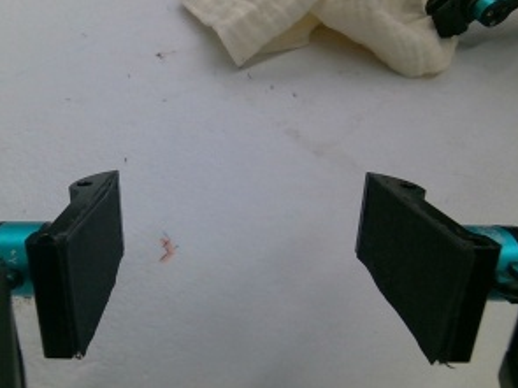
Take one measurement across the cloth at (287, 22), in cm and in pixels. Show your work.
Physical size ≈ 15.1 cm
Endpoints: (202, 22), (431, 22)
Size in pixels = 431 - 202 = 229 px
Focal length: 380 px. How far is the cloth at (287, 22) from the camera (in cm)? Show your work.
Distance = focal length * physical size / size in pixels = 380 * 15.1 / 229 = 25.1 cm
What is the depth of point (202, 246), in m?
0.16
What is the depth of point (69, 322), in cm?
7.3
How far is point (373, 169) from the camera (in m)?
0.19
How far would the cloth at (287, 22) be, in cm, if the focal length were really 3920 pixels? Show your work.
Distance = focal length * physical size / size in pixels = 3920 * 15.1 / 229 = 258.5 cm
